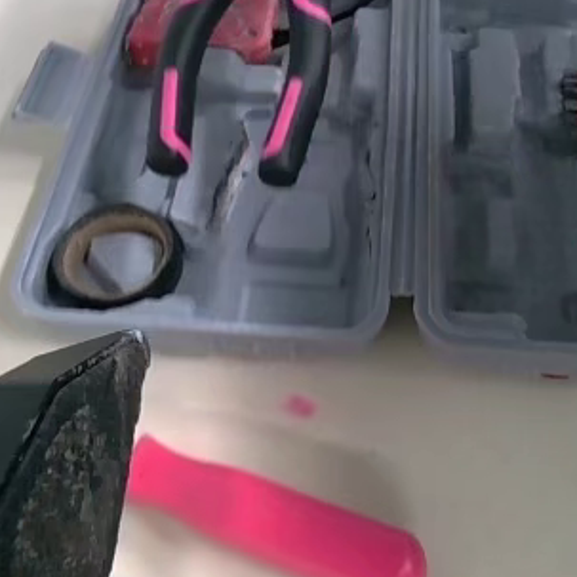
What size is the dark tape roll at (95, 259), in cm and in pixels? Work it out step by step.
Real span ≈ 4.3 cm
Opposite edges: (47, 272), (179, 239)
Apparent span = sqrt((179 - 47)^2 + (272 - 239)^2) = 136 px
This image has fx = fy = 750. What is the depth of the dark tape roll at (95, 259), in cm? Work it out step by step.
Depth = focal length * real span / apparent span = 750 * 4.3 / 136 = 23.7 cm
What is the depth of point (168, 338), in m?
0.234
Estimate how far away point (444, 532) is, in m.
0.208
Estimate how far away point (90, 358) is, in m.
0.085
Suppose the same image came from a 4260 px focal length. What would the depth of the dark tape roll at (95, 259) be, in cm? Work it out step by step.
Depth = focal length * real span / apparent span = 4260 * 4.3 / 136 = 134.7 cm
